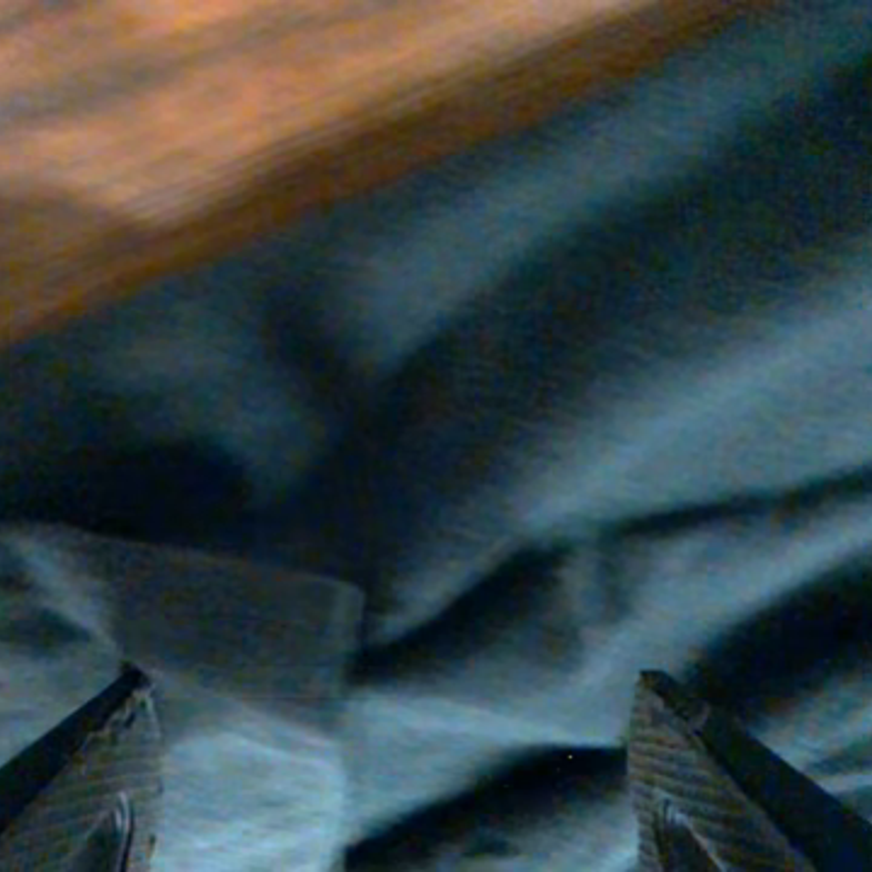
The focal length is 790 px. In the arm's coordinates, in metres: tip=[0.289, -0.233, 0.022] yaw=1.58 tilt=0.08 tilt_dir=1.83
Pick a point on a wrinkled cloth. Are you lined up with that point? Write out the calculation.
Wrinkled cloth: at (592, 439)
Spot straight below the gripper: (384, 624)
Gap right in the picture ≈ 0.026 m
Gap up in the picture ≈ 0.029 m
Picture right, in the arm's axes = (cos(yaw), sin(yaw)) = (cos(1.58), sin(1.58)) = (-0.009, 1.000)
Picture up, in the arm's axes = (-sin(yaw), cos(yaw)) = (-1.000, -0.009)
Move = gap right × picture right + gap up × picture up = 0.026 × (-0.009, 1.000) + 0.029 × (-1.000, -0.009) = (-0.029, 0.026) m
Goal = tip + move = (0.289, -0.233) + (-0.029, 0.026) = (0.260, -0.207) m
Distance to move = √((-0.029)² + 0.026²) = 0.039 m
Lined up (within 0.02 m)? 0.039 ≥ 0.02, so no
